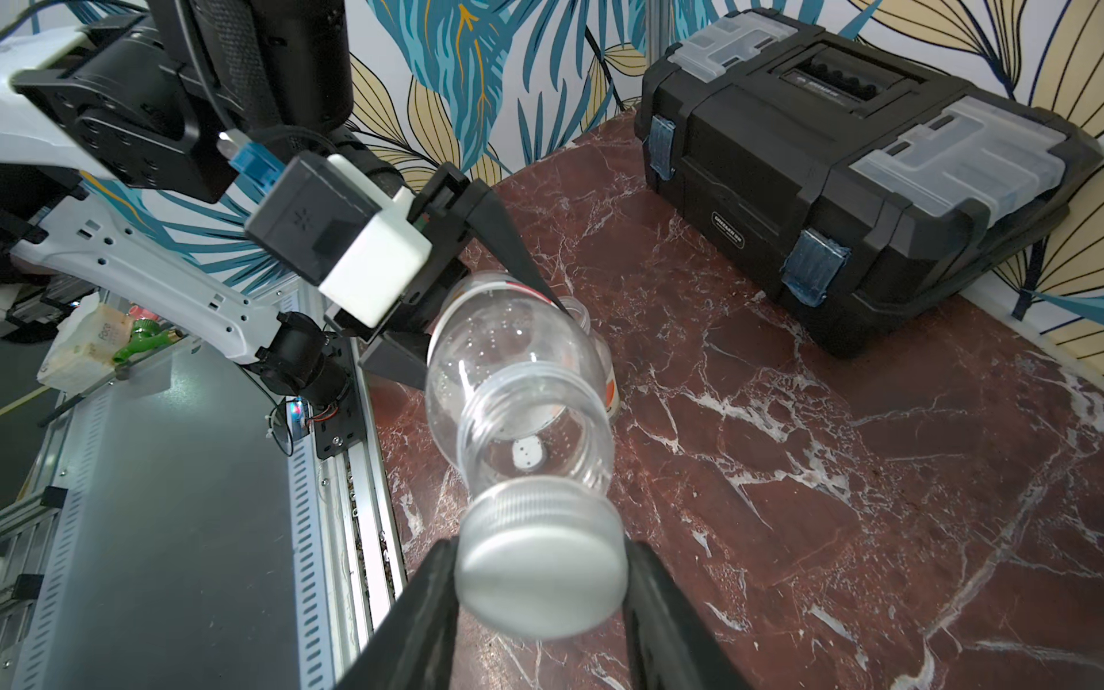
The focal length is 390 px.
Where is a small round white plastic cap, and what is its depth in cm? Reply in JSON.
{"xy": [542, 564], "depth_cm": 8.5}
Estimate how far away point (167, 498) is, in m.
0.573
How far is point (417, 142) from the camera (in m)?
0.709
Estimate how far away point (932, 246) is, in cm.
30.5
